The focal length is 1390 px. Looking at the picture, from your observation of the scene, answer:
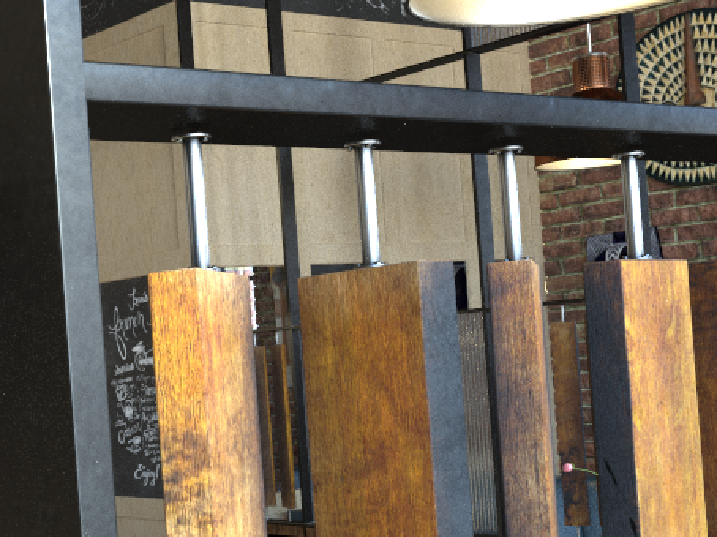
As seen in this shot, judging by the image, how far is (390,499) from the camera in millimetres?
448

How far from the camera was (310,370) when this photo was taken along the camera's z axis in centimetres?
48

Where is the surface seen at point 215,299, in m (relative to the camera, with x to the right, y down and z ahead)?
(-0.04, 0.01, 0.40)

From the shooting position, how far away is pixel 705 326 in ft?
2.05

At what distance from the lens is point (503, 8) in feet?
8.00

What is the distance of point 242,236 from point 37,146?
437 centimetres

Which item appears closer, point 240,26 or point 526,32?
point 526,32

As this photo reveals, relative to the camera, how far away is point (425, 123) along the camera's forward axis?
0.45 m

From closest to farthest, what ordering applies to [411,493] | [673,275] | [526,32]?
[411,493]
[673,275]
[526,32]

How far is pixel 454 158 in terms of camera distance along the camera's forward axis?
18.0 ft

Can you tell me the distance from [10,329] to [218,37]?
4440 mm

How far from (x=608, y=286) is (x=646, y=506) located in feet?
0.27

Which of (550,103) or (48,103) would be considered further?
(550,103)

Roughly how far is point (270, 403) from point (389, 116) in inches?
171

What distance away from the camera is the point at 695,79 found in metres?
5.29

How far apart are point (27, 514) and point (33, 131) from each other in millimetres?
101

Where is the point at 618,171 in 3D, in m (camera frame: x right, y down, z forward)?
(0.95, -0.36, 5.58)

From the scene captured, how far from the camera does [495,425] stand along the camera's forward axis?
3708mm

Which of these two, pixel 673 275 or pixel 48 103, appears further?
pixel 673 275

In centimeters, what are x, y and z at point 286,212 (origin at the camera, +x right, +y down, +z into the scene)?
(-22, -17, 425)

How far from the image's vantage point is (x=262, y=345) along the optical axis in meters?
4.72

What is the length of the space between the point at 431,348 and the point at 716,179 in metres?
5.01

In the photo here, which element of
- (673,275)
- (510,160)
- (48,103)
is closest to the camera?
(48,103)
